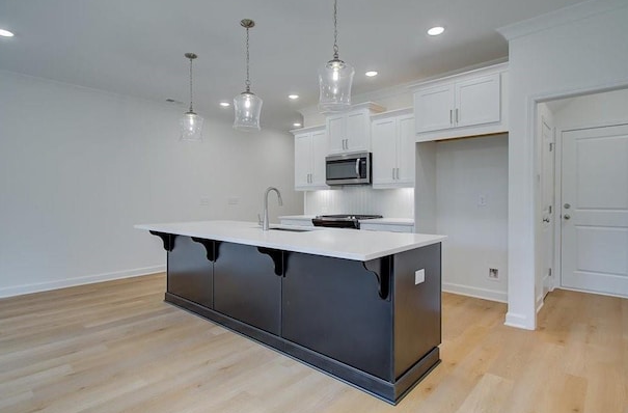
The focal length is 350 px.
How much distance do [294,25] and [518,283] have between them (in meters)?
3.01

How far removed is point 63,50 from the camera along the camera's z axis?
3465 mm

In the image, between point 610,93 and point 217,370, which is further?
point 610,93

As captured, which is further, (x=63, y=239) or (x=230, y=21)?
(x=63, y=239)

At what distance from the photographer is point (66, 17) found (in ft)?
9.26

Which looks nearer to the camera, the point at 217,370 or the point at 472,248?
the point at 217,370

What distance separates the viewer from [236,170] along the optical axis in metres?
6.45

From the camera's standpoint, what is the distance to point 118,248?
4.96 meters

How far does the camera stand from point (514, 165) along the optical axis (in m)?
3.08

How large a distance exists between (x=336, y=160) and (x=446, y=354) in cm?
295

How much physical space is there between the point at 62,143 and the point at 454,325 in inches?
199

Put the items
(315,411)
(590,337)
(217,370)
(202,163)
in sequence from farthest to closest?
(202,163) > (590,337) > (217,370) > (315,411)

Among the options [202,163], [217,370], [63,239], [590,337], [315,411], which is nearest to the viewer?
[315,411]

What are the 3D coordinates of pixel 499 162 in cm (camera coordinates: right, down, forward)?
(205, -49, 379)

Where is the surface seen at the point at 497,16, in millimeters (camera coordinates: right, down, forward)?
(1497, -1551, 2798)

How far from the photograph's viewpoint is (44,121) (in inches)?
170

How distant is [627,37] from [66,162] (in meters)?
5.89

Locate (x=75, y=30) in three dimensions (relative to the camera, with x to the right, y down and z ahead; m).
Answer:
(-2.10, -1.55, 3.05)

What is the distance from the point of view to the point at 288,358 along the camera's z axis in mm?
2505

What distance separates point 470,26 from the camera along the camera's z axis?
297 centimetres

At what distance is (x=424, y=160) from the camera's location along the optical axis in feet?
13.3

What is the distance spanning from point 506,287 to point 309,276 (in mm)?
2582

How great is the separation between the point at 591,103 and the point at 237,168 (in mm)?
5302
